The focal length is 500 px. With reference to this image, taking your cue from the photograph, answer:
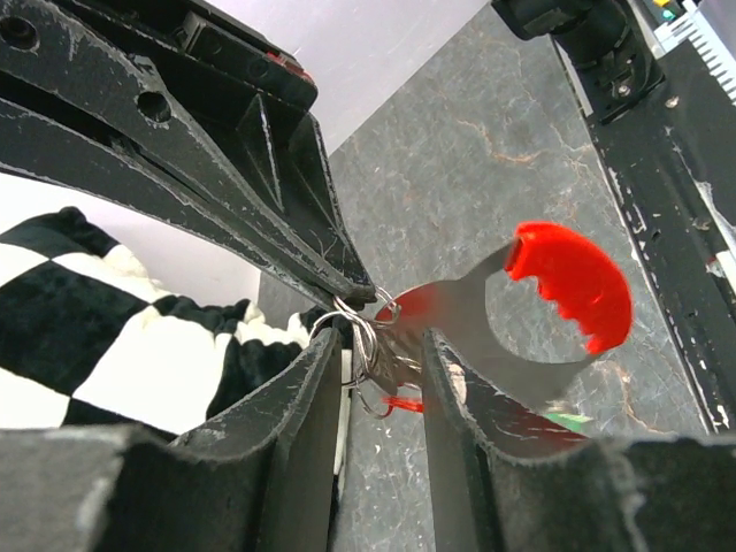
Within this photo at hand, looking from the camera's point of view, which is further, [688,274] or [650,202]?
[650,202]

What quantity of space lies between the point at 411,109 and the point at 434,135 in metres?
0.10

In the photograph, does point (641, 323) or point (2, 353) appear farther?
point (2, 353)

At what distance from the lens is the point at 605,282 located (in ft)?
0.59

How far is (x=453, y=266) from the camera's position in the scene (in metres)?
0.60

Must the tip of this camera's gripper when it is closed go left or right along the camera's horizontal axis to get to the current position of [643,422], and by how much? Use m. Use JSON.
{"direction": "right", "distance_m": 0.209}

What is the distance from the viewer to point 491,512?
5.4 cm

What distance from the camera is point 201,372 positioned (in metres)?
0.61

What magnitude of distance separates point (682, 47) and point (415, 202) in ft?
1.18

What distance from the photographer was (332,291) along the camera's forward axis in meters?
0.15

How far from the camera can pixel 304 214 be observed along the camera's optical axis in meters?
0.17

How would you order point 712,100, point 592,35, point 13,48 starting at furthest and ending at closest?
point 592,35, point 712,100, point 13,48

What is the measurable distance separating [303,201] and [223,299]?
2.867 ft

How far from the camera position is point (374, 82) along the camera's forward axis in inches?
35.66

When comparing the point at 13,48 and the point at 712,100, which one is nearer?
the point at 13,48

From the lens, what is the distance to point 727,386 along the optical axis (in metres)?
0.34

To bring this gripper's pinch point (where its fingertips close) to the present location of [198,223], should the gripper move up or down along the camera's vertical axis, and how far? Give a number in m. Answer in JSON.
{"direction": "up", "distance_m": 0.035}

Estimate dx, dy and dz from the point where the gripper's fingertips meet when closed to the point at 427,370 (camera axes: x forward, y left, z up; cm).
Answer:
(-3.1, -1.1, -0.4)

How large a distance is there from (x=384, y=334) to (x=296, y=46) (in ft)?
2.66

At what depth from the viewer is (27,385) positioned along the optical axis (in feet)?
1.84

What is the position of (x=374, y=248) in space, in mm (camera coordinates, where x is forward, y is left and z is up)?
(751, -10, 41)

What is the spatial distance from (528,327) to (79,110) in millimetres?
432

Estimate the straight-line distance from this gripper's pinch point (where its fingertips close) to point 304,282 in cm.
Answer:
2.9

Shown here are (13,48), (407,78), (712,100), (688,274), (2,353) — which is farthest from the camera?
(407,78)

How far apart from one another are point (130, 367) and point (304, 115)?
20.00 inches

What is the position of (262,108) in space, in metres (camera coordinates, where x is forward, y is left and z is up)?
(0.171, 0.036, 0.057)

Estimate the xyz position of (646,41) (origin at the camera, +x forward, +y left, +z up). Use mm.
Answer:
(489, -282, 237)
